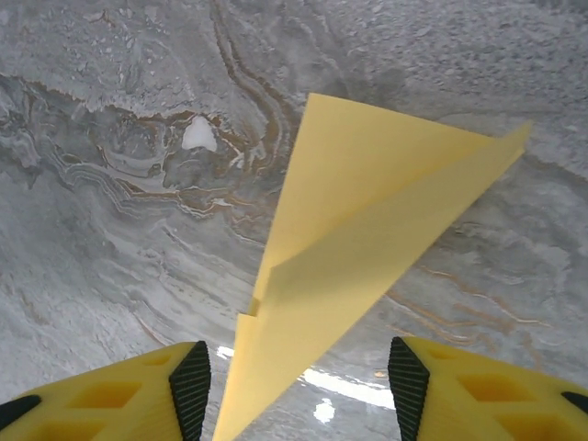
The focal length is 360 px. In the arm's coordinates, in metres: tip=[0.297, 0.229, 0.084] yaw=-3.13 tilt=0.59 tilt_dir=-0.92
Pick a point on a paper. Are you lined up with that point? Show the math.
Paper: at (380, 179)
Where the gripper would land: (352, 307)
Offset right in the image ≈ 0.012 m
Offset up in the image ≈ 0.053 m
Image right, in the arm's axes = (cos(yaw), sin(yaw)) = (cos(-3.13), sin(-3.13)) = (-1.000, -0.012)
Image up, in the arm's axes = (-sin(yaw), cos(yaw)) = (0.012, -1.000)
Move = offset right × image right + offset up × image up = 0.012 × (-1.000, -0.012) + 0.053 × (0.012, -1.000) = (-0.011, -0.053) m
Target = tip + move = (0.297, 0.229) + (-0.011, -0.053) = (0.286, 0.176) m
Distance to move = √((-0.011)² + (-0.053)²) = 0.054 m
Lined up (within 0.02 m)? 0.054 ≥ 0.02, so no
